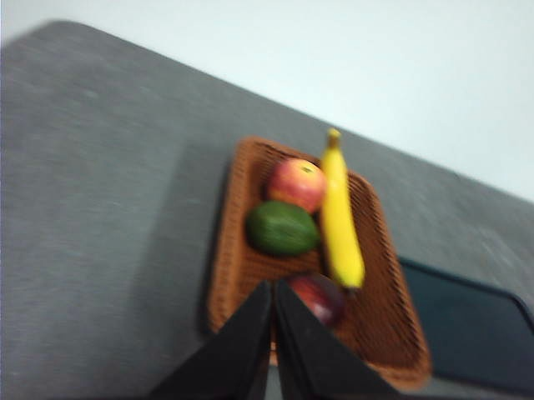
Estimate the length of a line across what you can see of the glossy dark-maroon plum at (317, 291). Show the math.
Real size ≈ 4.6 cm
Endpoints: (303, 275), (339, 317)
Size in the image = √((339 − 303)² + (317 − 275)²) = 55 px
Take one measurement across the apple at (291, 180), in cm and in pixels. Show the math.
Real size ≈ 6.3 cm
Endpoints: (272, 173), (324, 192)
Size in the image = √((324 − 272)² + (192 − 173)²) = 55 px
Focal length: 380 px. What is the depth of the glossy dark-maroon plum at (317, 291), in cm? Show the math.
Depth = focal length × real size ÷ size in the image = 380 × 4.6 ÷ 55 = 31.8 cm
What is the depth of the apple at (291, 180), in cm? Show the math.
Depth = focal length × real size ÷ size in the image = 380 × 6.3 ÷ 55 = 43.5 cm
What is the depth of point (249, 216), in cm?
39.5
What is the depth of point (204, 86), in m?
0.669
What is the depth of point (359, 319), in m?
0.389
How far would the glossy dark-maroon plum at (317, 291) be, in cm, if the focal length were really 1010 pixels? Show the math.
Depth = focal length × real size ÷ size in the image = 1010 × 4.6 ÷ 55 = 84.5 cm
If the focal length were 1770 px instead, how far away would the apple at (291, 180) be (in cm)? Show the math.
Depth = focal length × real size ÷ size in the image = 1770 × 6.3 ÷ 55 = 202.7 cm
